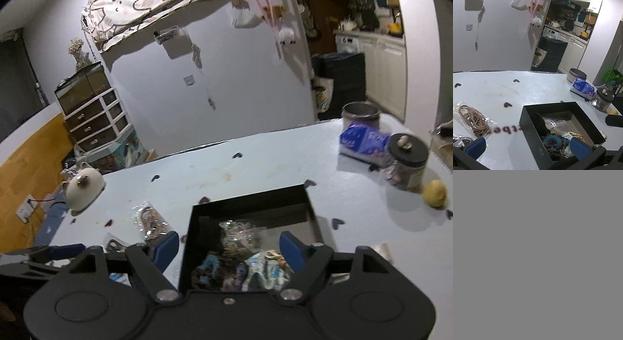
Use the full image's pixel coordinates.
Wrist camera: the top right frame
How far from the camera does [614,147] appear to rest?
0.383m

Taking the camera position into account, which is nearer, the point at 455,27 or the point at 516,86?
the point at 516,86

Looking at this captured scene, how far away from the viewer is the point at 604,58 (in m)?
1.695

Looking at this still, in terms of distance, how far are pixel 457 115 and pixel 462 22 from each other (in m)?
0.916

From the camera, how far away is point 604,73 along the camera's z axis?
72.37 inches

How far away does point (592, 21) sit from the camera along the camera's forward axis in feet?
6.356

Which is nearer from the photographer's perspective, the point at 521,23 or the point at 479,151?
the point at 479,151

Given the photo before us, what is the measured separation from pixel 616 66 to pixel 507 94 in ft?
6.605

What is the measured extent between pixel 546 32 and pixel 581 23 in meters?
0.914

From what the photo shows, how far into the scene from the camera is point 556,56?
1.528 meters

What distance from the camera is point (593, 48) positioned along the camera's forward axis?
73.64 inches

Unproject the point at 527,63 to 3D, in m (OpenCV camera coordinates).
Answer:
(-0.112, -0.233, 1.358)

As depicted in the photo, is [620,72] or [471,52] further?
[620,72]

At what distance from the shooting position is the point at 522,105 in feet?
1.456

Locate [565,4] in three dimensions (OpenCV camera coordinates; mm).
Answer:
(659, -1911, 2482)

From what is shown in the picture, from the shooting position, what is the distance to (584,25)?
246.5cm

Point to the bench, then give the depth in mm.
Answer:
[537,89], 556 mm

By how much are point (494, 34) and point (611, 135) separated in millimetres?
1131
